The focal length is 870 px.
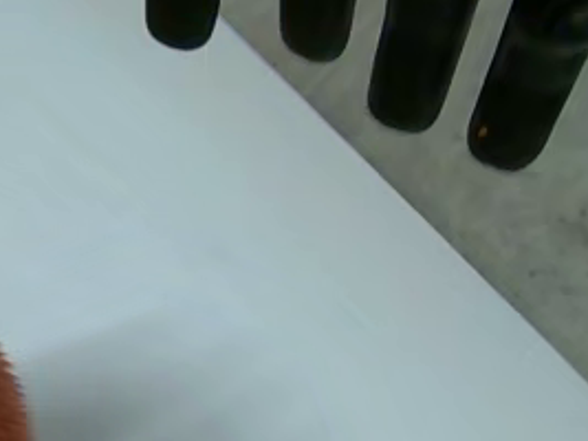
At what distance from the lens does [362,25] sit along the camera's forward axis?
647 mm

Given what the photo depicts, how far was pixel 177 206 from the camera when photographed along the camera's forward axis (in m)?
0.42

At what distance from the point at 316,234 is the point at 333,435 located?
0.527 feet

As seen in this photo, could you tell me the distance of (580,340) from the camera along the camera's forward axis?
0.60m

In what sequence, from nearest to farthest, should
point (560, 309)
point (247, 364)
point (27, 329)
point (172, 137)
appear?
point (27, 329), point (247, 364), point (172, 137), point (560, 309)

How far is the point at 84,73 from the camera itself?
463 millimetres

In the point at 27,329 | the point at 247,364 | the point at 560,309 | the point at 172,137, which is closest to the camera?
the point at 27,329

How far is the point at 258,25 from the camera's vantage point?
68.7cm

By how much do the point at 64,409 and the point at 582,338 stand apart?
0.42m

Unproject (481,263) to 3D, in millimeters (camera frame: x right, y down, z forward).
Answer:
(126, 31, 624)

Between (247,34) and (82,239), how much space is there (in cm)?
37.8

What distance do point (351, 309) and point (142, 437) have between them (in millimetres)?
189

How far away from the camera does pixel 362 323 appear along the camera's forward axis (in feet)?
1.47

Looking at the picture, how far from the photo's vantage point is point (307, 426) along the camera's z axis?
1.137ft

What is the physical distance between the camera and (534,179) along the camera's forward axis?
604mm

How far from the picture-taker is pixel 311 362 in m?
0.39

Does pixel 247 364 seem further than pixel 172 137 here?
No

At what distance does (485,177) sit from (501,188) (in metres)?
0.01

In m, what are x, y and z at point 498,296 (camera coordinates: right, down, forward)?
(0.136, 0.053, 0.613)

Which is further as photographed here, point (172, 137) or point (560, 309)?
point (560, 309)

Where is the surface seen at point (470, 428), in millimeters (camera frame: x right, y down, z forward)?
(86, 103, 435)

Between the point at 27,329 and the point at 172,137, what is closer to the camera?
the point at 27,329

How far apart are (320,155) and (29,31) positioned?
0.22m
